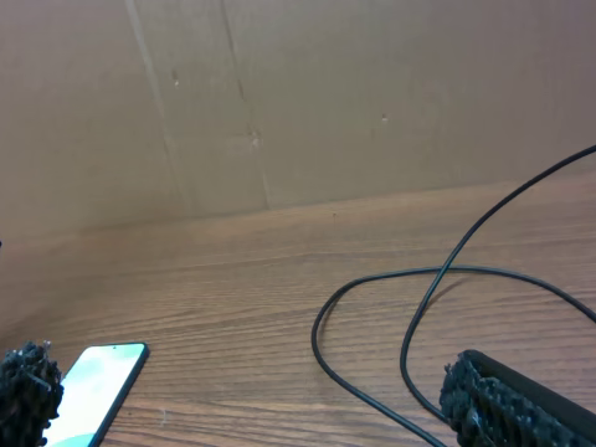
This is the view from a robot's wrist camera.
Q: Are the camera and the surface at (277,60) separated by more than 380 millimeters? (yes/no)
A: Yes.
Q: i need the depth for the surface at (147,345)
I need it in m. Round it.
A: Somewhere near 0.39 meters.
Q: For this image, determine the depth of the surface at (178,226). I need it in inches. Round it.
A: I'd say 26 inches.
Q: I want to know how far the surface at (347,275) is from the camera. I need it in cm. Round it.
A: Looks like 45 centimeters.
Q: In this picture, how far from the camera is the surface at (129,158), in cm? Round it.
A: That's 66 centimeters.
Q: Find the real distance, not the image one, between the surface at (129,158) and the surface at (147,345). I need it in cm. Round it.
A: 38 centimeters
